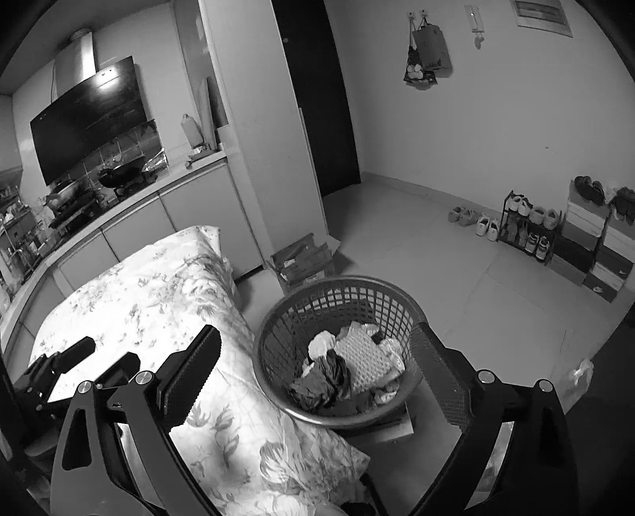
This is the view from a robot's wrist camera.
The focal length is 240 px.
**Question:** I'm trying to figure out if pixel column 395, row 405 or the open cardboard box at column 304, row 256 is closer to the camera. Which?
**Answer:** Pixel column 395, row 405, by the look of it.

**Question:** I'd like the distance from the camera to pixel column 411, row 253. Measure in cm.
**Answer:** I'd say 137.4 centimeters.

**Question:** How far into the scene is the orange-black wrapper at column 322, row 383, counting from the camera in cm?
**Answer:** Maybe 25.9 centimeters.

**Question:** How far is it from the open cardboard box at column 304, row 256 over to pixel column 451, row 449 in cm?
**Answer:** The distance is about 101.3 centimeters.

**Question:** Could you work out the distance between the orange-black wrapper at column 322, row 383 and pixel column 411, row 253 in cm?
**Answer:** That's roughly 126.2 centimeters.

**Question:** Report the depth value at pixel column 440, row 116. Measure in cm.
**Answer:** Roughly 136.9 centimeters from the viewpoint.

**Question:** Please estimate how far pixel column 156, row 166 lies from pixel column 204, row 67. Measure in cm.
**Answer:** Close to 78.6 centimeters.

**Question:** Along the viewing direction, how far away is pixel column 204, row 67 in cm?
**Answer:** That's 78.9 centimeters.

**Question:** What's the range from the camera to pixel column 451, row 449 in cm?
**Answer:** 53.8 centimeters, roughly.

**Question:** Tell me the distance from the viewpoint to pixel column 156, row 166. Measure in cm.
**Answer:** Roughly 128.7 centimeters from the viewpoint.

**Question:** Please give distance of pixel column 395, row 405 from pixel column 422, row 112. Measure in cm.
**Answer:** Estimated: 193.6 centimeters.

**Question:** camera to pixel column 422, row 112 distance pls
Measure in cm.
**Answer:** I'd estimate 146.7 centimeters.

